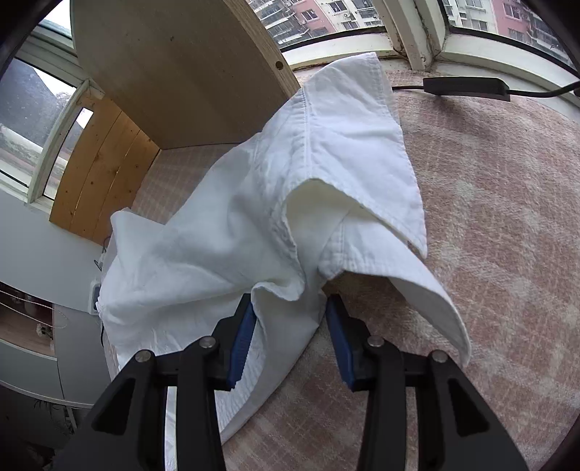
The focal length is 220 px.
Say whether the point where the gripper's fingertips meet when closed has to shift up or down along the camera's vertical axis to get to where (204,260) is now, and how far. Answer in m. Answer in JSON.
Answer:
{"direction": "up", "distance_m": 0.025}

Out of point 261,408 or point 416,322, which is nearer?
point 416,322

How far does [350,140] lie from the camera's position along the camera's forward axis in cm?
9.2

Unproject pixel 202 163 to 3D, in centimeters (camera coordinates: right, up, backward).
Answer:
(-12.3, 10.8, -28.0)

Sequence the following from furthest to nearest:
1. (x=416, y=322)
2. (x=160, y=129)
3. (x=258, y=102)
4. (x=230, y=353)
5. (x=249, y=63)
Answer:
(x=160, y=129), (x=258, y=102), (x=249, y=63), (x=416, y=322), (x=230, y=353)

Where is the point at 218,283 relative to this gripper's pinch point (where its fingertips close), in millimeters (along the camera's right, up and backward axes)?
(-46, 11, -2)

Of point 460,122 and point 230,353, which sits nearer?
point 230,353

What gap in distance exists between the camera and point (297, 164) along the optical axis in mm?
85

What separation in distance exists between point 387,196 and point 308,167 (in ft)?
0.11

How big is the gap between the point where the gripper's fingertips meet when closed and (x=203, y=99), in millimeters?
207

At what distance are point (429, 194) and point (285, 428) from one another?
16.7 centimetres

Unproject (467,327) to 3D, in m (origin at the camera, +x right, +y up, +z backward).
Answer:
(0.084, -0.041, -0.076)

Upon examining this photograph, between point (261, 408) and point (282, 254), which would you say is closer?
point (282, 254)

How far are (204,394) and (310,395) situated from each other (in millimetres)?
82

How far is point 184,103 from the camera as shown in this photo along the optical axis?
0.20 meters

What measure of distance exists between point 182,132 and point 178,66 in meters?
0.17

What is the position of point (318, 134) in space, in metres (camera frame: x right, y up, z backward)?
(0.012, 0.048, -0.092)

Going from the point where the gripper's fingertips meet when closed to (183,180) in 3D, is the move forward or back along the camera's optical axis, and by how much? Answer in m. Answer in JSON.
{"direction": "forward", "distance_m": 0.172}

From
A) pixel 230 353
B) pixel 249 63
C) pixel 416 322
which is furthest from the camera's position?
pixel 249 63

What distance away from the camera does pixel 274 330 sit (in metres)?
0.11

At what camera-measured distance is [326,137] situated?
91 millimetres

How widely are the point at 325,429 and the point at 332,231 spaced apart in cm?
11.3

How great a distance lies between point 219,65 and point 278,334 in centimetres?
18.8

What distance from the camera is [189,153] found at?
33.3cm

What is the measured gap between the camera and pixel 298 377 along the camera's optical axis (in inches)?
4.54

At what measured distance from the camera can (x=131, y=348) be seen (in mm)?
174

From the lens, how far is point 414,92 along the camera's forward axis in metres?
0.13
